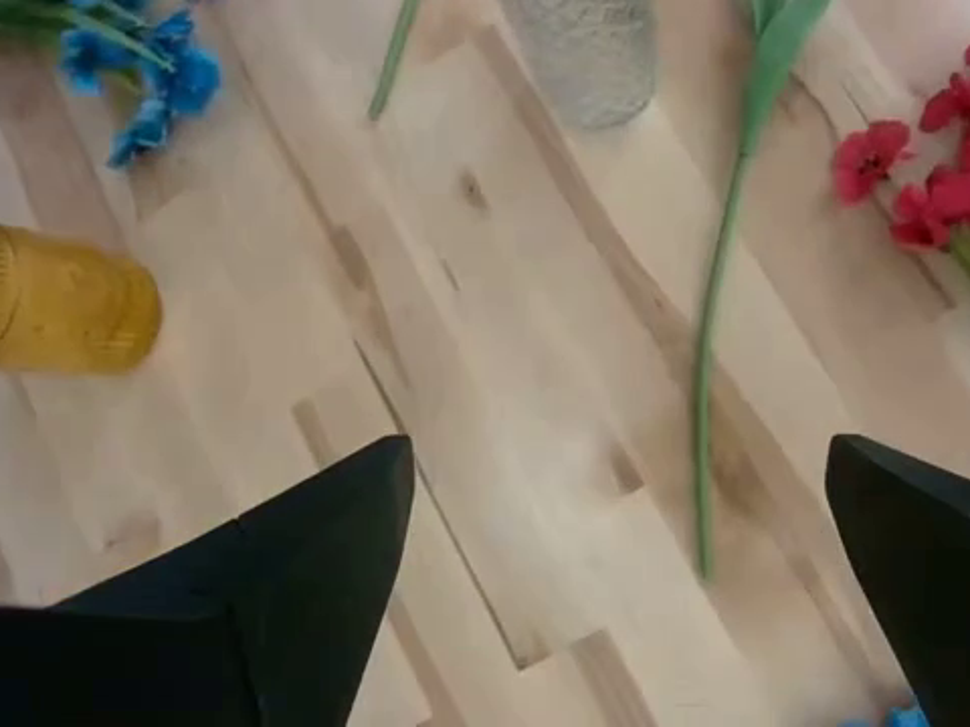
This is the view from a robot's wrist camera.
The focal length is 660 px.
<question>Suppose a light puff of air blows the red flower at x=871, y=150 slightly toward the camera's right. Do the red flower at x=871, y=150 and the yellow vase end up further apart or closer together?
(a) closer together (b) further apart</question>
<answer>b</answer>
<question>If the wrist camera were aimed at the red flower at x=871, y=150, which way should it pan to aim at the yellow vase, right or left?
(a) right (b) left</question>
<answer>b</answer>
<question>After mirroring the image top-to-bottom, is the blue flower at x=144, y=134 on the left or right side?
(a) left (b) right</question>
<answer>a</answer>
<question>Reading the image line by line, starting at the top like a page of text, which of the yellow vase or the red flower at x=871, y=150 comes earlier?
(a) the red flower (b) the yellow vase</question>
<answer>a</answer>
